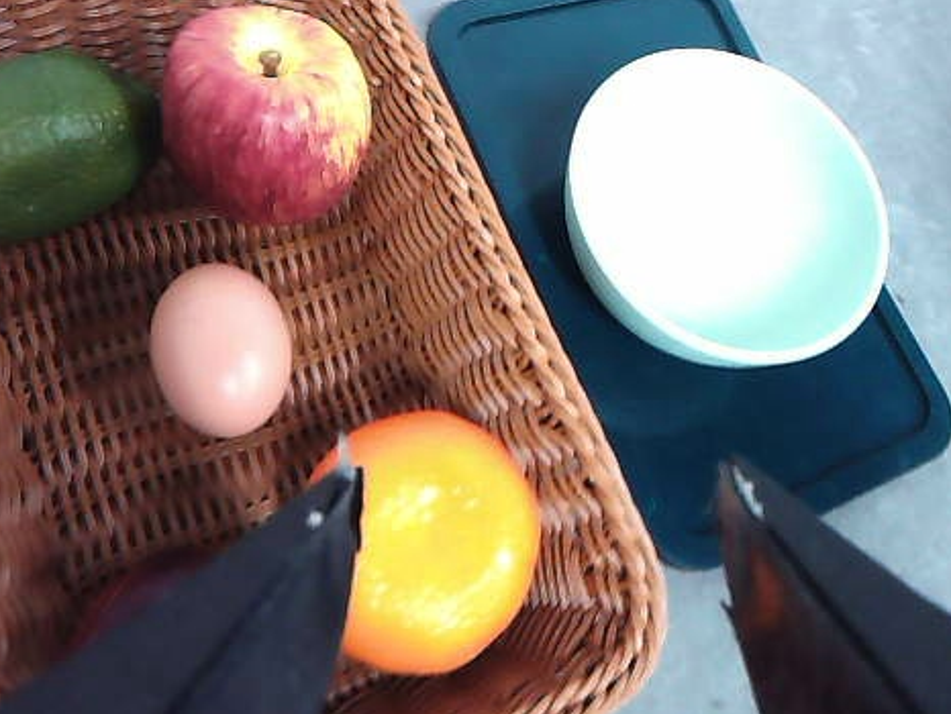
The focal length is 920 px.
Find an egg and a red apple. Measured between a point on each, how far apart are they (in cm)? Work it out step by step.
Egg: at (221, 339), depth ≈ 29.9 cm
Red apple: at (266, 90), depth ≈ 30.3 cm
Gap across the image ≈ 8.2 cm
Depth gap = 30.3 − 29.9 = 0.4 cm
Distance = √(gap across the image² + depth gap²) = √(8.2² + 0.4²) = 8.2 cm
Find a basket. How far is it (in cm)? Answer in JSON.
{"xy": [35, 464], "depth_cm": 30.4}
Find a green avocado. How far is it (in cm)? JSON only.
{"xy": [13, 151], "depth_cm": 29.0}
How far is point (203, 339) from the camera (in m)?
0.30
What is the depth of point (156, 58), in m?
0.36
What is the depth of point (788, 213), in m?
0.42
